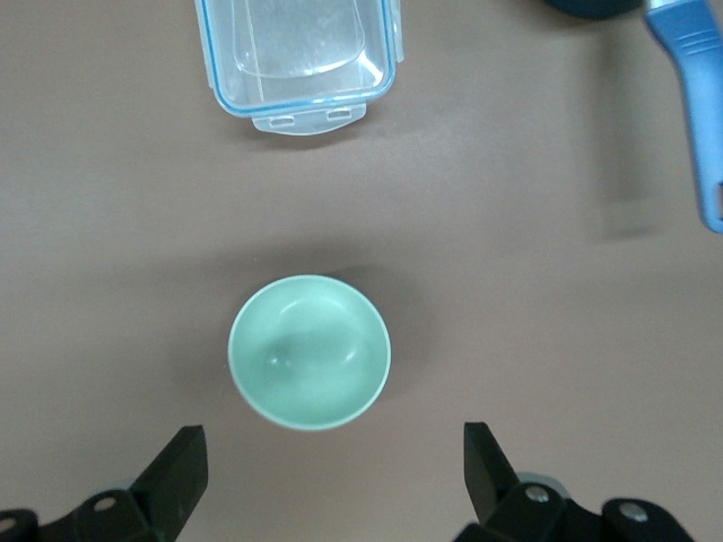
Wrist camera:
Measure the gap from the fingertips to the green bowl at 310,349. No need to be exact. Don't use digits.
twenty-four centimetres
